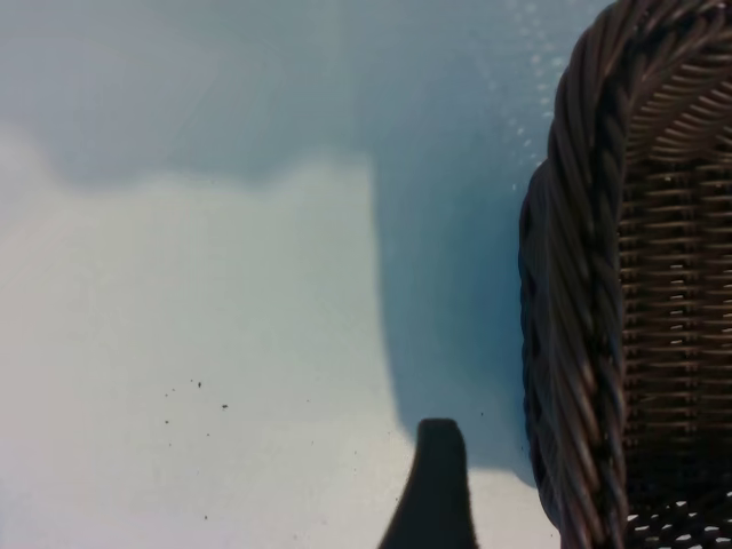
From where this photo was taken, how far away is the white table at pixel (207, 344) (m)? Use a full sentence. From the viewpoint of this photo, the white table at pixel (207, 344) is 0.108 m away.
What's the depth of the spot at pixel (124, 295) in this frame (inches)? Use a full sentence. The camera sees the spot at pixel (124, 295) at a depth of 4.1 in.
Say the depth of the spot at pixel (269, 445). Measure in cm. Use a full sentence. The distance from the camera to the spot at pixel (269, 445) is 11.2 cm.
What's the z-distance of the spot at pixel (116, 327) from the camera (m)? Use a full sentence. The distance from the camera to the spot at pixel (116, 327) is 0.105 m.
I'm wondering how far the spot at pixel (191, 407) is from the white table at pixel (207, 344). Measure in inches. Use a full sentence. The distance of the white table at pixel (207, 344) from the spot at pixel (191, 407) is about 0.5 in.
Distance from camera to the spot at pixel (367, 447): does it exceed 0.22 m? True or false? false
